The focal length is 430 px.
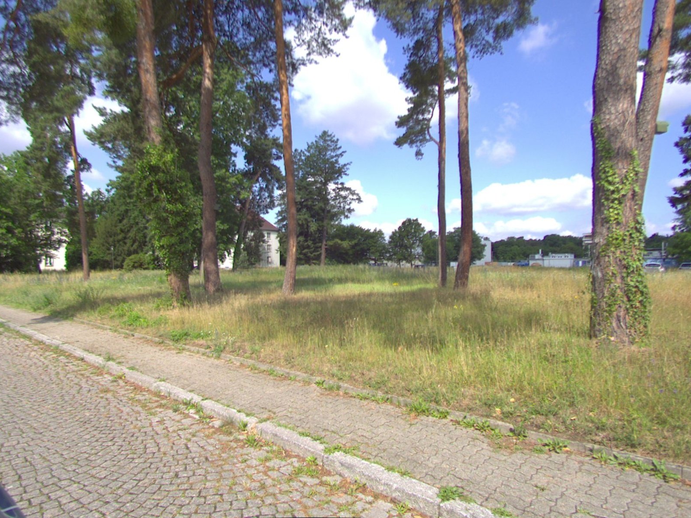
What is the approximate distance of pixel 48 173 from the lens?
104 ft

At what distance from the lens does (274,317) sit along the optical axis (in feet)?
30.7

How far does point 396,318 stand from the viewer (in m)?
9.16

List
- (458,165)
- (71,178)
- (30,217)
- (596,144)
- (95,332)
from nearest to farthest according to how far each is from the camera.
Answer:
(596,144), (95,332), (458,165), (71,178), (30,217)

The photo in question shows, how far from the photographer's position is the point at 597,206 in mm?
5731

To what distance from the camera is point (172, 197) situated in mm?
11383

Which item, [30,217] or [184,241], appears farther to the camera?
[30,217]

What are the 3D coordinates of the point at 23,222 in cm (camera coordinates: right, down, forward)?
(-4343, -483, 5511)

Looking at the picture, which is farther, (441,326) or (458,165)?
(458,165)

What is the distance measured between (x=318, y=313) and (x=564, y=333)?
190 inches

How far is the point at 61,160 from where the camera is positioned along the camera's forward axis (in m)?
31.0

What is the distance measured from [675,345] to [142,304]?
1288cm

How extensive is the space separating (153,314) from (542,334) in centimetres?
927

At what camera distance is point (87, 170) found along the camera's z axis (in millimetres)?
38198

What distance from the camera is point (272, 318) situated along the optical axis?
9.30 metres

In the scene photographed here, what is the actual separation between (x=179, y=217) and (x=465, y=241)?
11.1m

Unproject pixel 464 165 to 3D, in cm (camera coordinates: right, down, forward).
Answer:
(458, -355, 1711)

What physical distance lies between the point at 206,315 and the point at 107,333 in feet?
7.66

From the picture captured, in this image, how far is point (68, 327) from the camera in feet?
34.7

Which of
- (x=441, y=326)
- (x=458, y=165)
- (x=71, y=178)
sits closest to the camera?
(x=441, y=326)

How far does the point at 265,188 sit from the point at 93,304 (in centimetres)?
4774

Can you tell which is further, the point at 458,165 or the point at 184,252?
the point at 458,165

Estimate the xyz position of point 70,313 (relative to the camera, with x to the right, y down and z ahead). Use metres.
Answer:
(-8.30, 1.59, 12.44)
